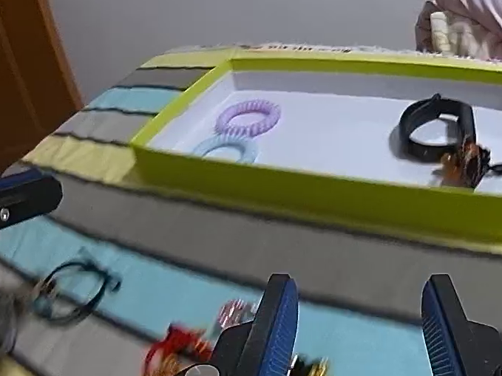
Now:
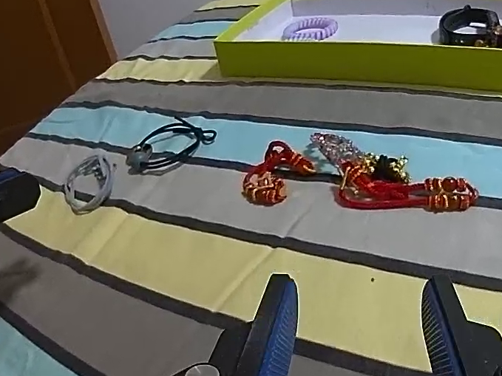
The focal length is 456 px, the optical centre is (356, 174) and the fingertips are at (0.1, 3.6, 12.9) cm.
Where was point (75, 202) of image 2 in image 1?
out of view
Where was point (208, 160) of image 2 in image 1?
[111, 319]
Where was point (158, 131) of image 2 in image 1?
[65, 264]
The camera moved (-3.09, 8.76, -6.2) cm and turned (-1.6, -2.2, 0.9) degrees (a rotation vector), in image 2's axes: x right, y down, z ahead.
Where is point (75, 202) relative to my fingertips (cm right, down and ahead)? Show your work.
Same point in image 1: out of view, so can't triangulate
Estimated depth ≈ 27.3 cm
Right of the camera ≈ -19.6 cm
Down from the camera ≈ 1.9 cm
Offset = (right, down, depth) - fingertips = (-19.6, 1.9, 27.3) - (0.1, 3.6, 12.9) = (-19.7, -1.7, 14.4) cm
Between the fingers? no
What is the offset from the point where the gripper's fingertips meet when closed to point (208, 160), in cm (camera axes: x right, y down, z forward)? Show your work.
Same point in image 1: (111, 319)
Lens distortion: too large to triangulate
Estimated depth ≈ 29.2 cm
Right of the camera ≈ -9.8 cm
Down from the camera ≈ -0.9 cm
Offset = (right, down, depth) - fingertips = (-9.8, -0.9, 29.2) - (0.1, 3.6, 12.9) = (-9.9, -4.5, 16.3) cm
Between the fingers? no
